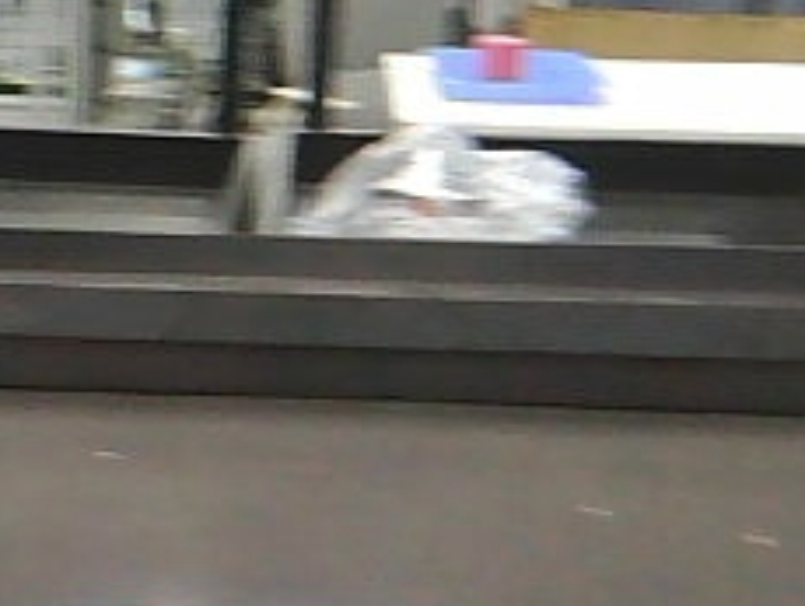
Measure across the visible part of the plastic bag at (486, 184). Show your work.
Physical size ~ 26.8 cm
Edges: (328, 180), (584, 188)
Size in pixels = sqrt((584 - 328)**2 + (188 - 180)**2) = 256 px
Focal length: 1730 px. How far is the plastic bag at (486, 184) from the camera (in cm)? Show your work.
Depth = focal length * physical size / size in pixels = 1730 * 26.8 / 256 = 181.1 cm
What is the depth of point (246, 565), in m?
0.94
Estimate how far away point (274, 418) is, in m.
1.13
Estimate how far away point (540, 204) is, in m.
1.80
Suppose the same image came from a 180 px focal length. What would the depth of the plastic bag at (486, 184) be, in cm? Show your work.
Depth = focal length * physical size / size in pixels = 180 * 26.8 / 256 = 18.8 cm
